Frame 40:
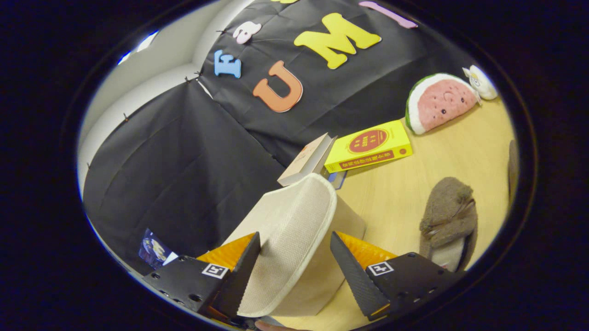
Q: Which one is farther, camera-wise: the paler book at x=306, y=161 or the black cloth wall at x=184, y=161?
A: The black cloth wall
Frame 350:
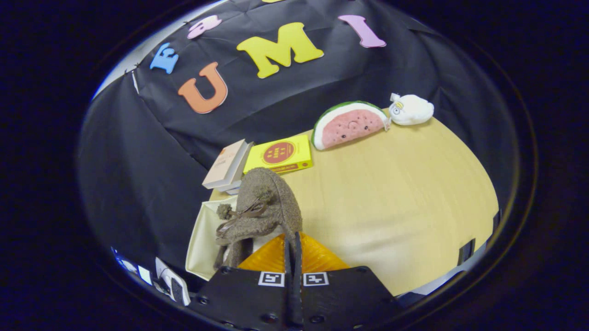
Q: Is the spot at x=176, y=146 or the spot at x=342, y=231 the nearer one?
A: The spot at x=342, y=231
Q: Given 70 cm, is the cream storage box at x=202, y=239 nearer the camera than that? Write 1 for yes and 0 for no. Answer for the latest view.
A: 1
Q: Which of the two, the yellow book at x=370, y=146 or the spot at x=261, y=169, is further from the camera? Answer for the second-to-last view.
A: The spot at x=261, y=169
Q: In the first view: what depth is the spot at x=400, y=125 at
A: 37.2 cm
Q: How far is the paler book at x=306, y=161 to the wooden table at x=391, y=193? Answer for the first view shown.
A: 31.3 cm
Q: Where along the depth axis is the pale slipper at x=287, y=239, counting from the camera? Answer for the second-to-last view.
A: 12.1 cm
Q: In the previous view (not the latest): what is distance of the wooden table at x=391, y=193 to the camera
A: 26.4 cm
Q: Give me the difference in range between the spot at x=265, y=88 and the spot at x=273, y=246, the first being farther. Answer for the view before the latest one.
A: 70.3 cm
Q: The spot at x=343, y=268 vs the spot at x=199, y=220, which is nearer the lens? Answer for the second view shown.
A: The spot at x=343, y=268
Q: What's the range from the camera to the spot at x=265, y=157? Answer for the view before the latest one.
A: 108.3 cm
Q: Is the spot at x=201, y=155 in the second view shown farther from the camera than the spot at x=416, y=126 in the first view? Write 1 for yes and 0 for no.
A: 1
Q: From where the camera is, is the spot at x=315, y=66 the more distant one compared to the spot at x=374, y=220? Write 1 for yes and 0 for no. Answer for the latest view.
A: 1
